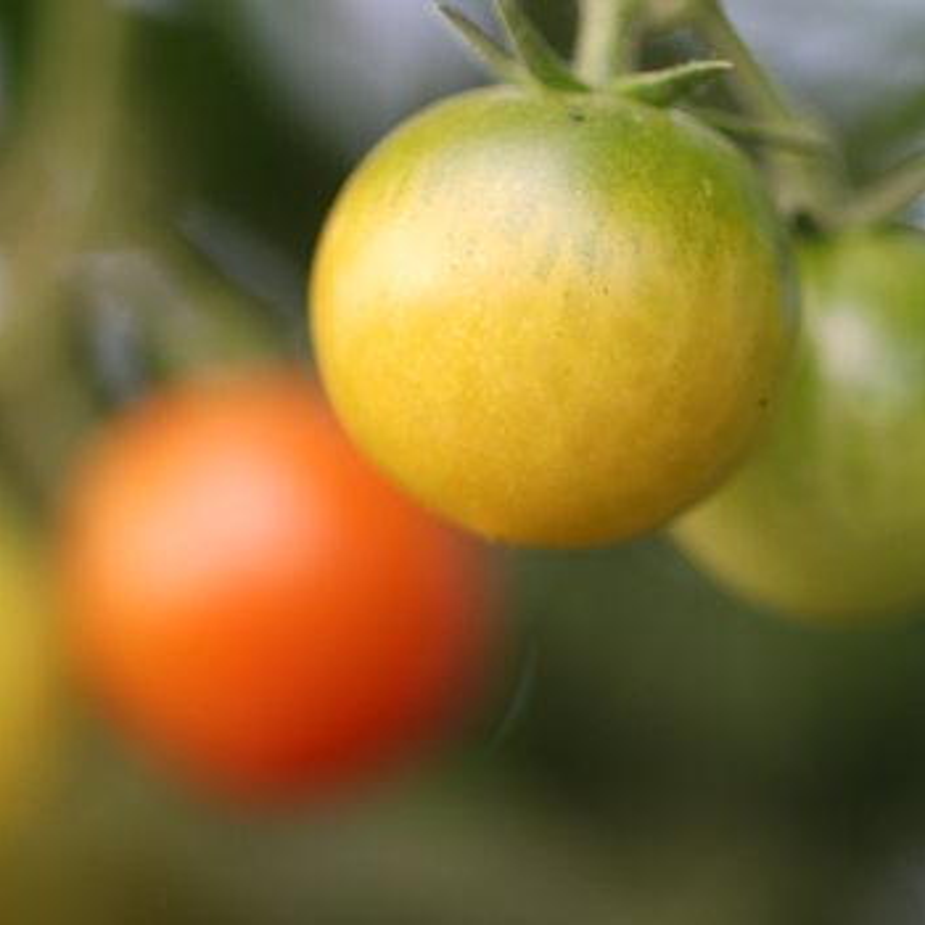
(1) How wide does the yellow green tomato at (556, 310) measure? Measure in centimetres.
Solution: ~2.7 cm.
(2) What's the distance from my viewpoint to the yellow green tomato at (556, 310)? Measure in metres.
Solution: ~0.126 m.
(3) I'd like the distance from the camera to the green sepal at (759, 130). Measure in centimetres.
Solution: ~13.6 cm.
